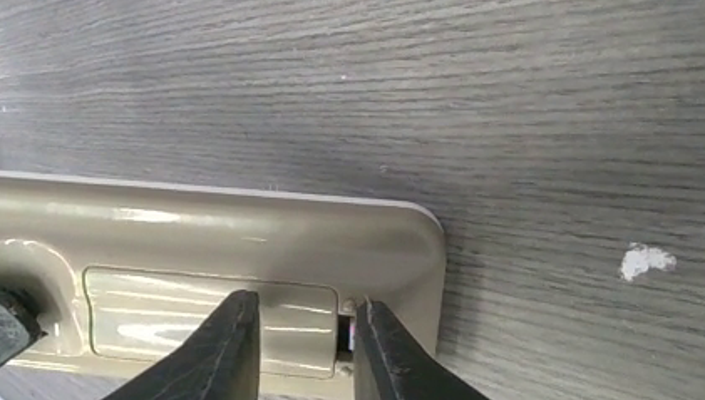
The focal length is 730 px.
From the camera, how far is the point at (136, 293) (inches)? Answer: approximately 6.1 in
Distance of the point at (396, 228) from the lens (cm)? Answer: approximately 15.1 cm
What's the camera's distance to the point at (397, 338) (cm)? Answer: approximately 11.8 cm
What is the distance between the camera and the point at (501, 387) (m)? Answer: approximately 0.164 m
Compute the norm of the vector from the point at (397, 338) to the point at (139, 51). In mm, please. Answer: approximately 162 mm
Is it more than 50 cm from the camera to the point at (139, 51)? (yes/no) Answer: no
